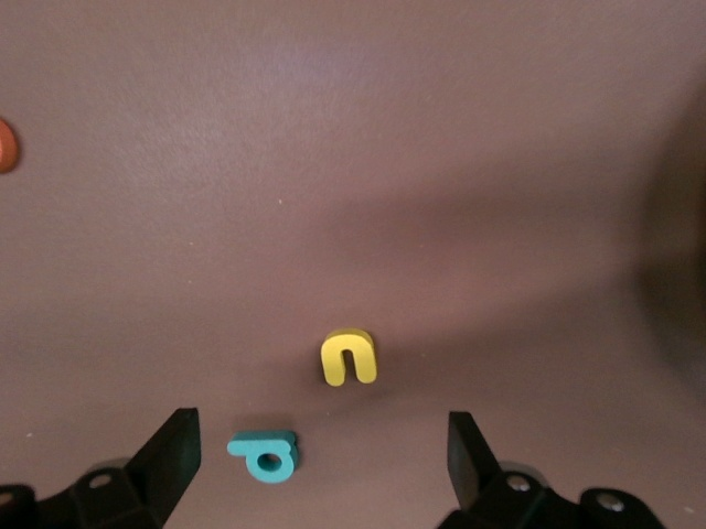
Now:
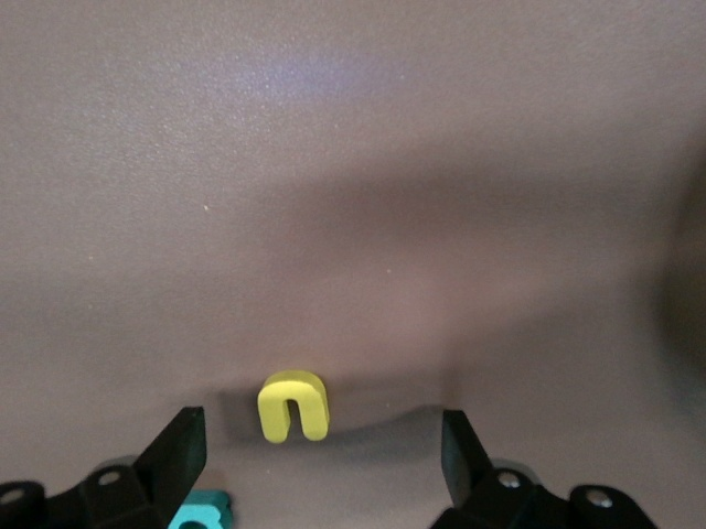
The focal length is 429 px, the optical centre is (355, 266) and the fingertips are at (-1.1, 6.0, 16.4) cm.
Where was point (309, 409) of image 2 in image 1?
[362, 357]
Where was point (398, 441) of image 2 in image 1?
[434, 384]
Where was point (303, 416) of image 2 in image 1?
[357, 363]
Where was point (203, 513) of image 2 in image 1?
[276, 446]
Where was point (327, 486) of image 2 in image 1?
[376, 422]
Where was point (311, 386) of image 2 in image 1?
[363, 339]
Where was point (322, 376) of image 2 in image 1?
[372, 332]
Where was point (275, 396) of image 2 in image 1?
[334, 347]
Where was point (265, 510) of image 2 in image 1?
[325, 448]
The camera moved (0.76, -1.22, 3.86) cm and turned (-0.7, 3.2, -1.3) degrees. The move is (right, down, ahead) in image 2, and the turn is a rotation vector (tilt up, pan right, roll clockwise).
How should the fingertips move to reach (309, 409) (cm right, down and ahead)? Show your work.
Match in image 1: (362, 357)
Lens distortion: small
Corrected for the turn = (362, 357) rotated by (0.7, -3.2, 1.3) degrees = (336, 351)
Shift in y = 351 - 409 = -58 px
Pixels from centre = 351 - 266 = 85 px
Depth = (focal length × move down - pixels from centre × move ahead) / shift = (429 × (-1.22) - 85 × 3.86) / (-58) = (-523.38 - 328.1) / (-58) = -851.48 / (-58) = 14.7 cm
Right of the camera = (x - centre x) × depth / focal length = (309 - 355) × 14.7 / 429 = -1.6 cm
Down from the camera = (y - centre y) × depth / focal length = (409 - 266) × 14.7 / 429 = 4.9 cm
From the fingertips = (right, down, depth) - fingertips = (-1.6, 4.9, 14.7) - (-1.1, 6.0, 16.4) = (-0.5, -1.1, -1.7) cm
Would the fingertips close on that exact spot? maybe
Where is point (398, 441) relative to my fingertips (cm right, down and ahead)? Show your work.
Match in image 1: (434, 384)
Lens distortion: small
Corrected for the turn = (434, 384) rotated by (0.7, -3.2, 1.3) degrees = (407, 379)
Shift in y = 379 - 441 = -62 px
Pixels from centre = 379 - 266 = 113 px
Depth = (focal length × move down - pixels from centre × move ahead) / shift = (429 × (-1.22) - 113 × 3.86) / (-62) = (-523.38 - 436.18) / (-62) = -959.56 / (-62) = 15.5 cm
Right of the camera = (x - centre x) × depth / focal length = (398 - 355) × 15.5 / 429 = 1.6 cm
Down from the camera = (y - centre y) × depth / focal length = (441 - 266) × 15.5 / 429 = 6.3 cm
From the fingertips = (right, down, depth) - fingertips = (1.6, 6.3, 15.5) - (-1.1, 6.0, 16.4) = (2.7, 0.3, -0.9) cm
Would the fingertips close on that exact spot? maybe
